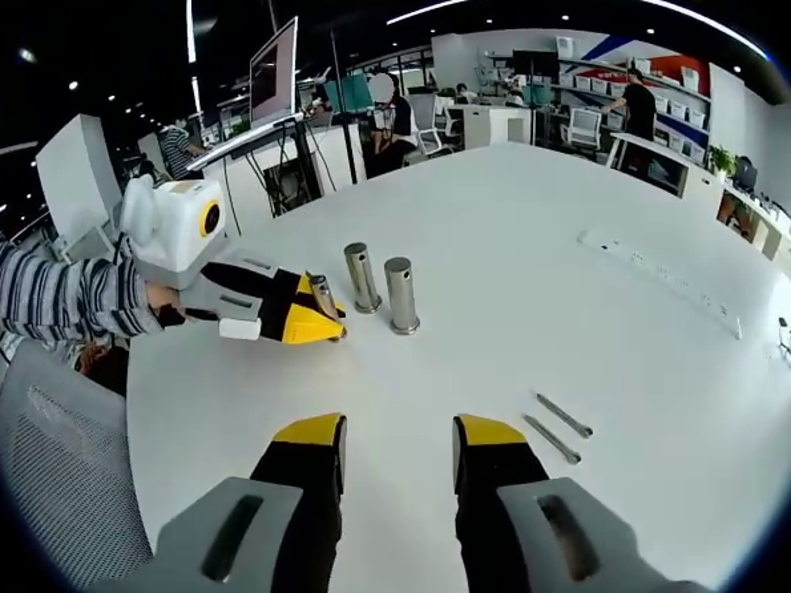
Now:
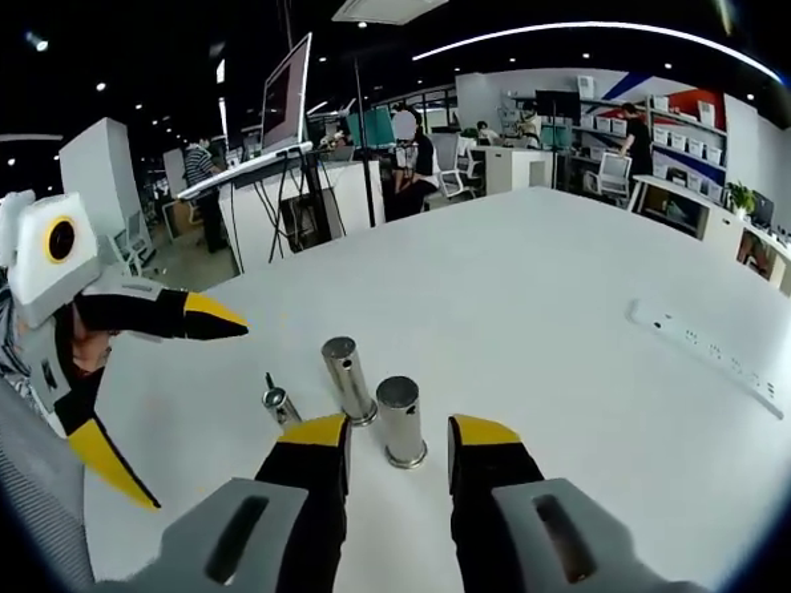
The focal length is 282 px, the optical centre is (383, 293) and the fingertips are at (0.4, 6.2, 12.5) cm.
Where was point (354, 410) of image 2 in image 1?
[365, 301]
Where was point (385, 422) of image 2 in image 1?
[389, 299]
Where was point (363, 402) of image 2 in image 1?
[372, 295]
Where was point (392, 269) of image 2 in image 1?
[381, 213]
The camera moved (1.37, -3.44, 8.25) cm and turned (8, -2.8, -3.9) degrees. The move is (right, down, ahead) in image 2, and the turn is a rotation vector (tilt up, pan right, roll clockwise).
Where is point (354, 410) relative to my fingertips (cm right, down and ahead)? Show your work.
In image 1: (365, 301)
Lens distortion: too large to triangulate
Estimated depth ≈ 16.8 cm
Right of the camera ≈ -1.9 cm
Down from the camera ≈ 7.4 cm
Offset = (right, down, depth) − fingertips = (-1.9, 7.4, 16.8) − (0.4, 6.2, 12.5) = (-2.3, 1.2, 4.3) cm
If I closed now, would that point be between the fingertips? no
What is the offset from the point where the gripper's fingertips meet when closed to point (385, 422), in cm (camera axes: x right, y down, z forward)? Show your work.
In image 1: (389, 299)
Lens distortion: too large to triangulate
Estimated depth ≈ 12.3 cm
Right of the camera ≈ 0.1 cm
Down from the camera ≈ 6.1 cm
Offset = (right, down, depth) − fingertips = (0.1, 6.1, 12.3) − (0.4, 6.2, 12.5) = (-0.3, -0.1, -0.2) cm
If I closed now, would that point be between the fingertips? yes
